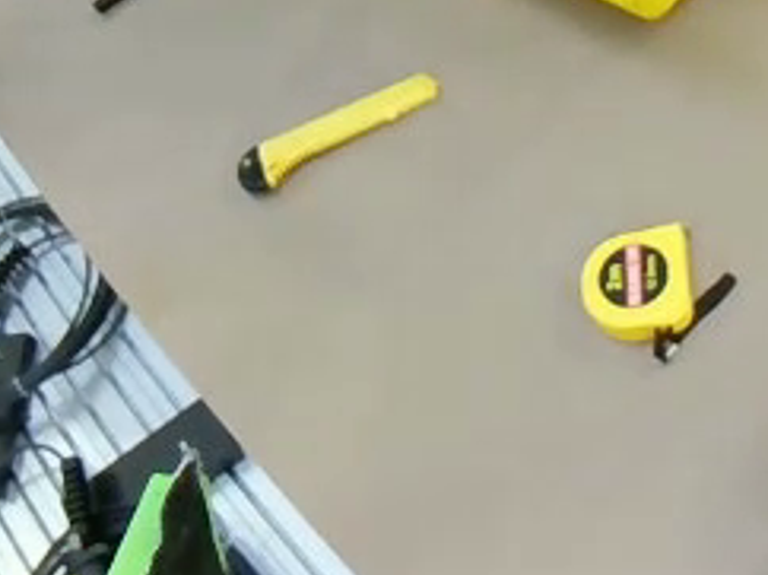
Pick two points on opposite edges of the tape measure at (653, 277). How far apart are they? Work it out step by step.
Real span: about 7.0 cm
Edge pixels: (605, 332), (691, 235)
Apparent span = sqrt((691 - 605)^2 + (332 - 235)^2) = 130 px
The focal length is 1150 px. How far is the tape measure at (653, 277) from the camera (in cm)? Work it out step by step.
Distance from the camera = focal length * real span / apparent span = 1150 * 7.0 / 130 = 61.9 cm
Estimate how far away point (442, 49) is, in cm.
77.8
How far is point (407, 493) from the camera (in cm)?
59.8
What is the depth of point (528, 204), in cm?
68.5
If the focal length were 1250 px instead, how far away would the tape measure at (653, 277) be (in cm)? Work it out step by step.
Distance from the camera = focal length * real span / apparent span = 1250 * 7.0 / 130 = 67.3 cm
